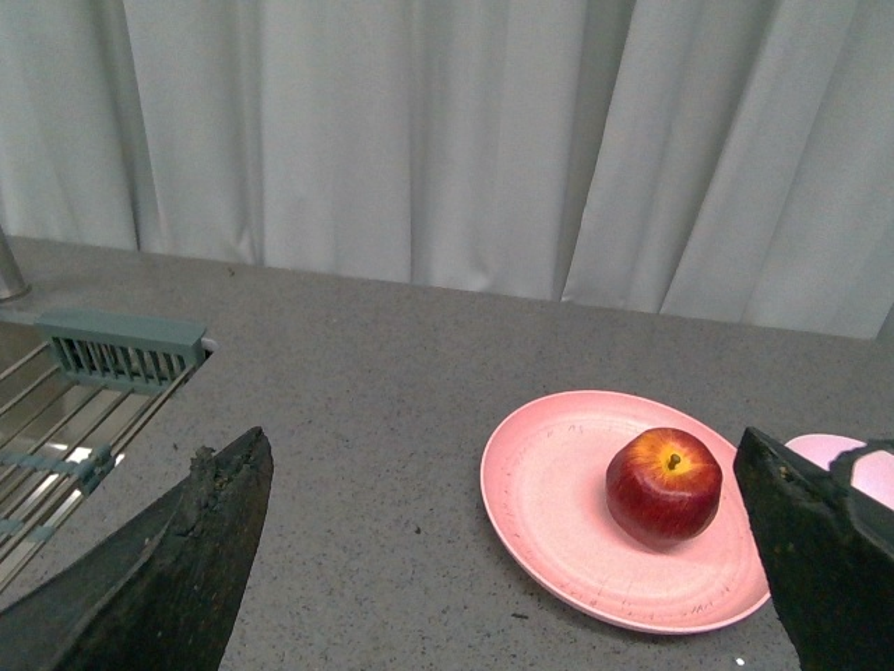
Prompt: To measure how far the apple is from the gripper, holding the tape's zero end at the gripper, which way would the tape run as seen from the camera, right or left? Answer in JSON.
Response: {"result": "right"}

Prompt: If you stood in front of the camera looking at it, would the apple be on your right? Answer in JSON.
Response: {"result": "no"}

